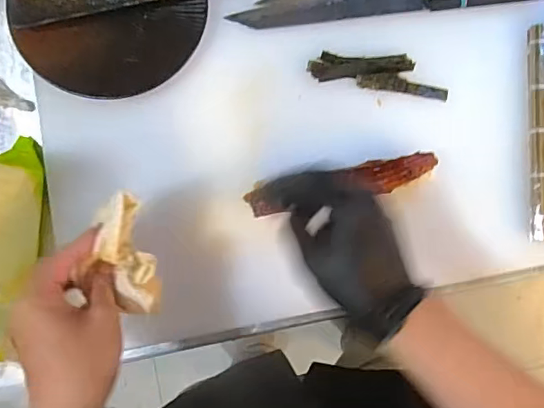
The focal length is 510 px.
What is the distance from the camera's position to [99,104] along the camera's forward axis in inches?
21.19

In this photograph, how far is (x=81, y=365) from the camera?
1.317ft

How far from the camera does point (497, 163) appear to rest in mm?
539

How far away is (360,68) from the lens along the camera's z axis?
1.763ft

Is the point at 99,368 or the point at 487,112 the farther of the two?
the point at 487,112

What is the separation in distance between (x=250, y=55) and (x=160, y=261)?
238 mm

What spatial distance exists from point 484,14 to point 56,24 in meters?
0.455

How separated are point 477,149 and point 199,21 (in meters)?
0.334

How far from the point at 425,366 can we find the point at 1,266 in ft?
1.315

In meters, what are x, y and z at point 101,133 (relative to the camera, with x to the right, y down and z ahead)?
(-0.173, -0.073, 0.539)

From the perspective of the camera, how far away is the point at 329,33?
54.8 centimetres

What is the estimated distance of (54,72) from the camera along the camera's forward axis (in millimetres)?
535

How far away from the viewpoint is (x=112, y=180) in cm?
54.1

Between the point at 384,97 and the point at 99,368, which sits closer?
the point at 99,368

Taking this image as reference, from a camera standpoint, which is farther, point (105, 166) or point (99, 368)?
point (105, 166)

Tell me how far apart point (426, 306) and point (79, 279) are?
0.942 feet

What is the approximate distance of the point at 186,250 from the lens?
1.823 ft

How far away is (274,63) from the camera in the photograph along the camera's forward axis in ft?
1.804

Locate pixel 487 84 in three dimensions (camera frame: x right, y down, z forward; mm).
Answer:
(238, -132, 533)

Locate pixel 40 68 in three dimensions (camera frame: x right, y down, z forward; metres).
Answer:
(-0.232, -0.139, 0.535)

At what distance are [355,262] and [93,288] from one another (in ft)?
0.714
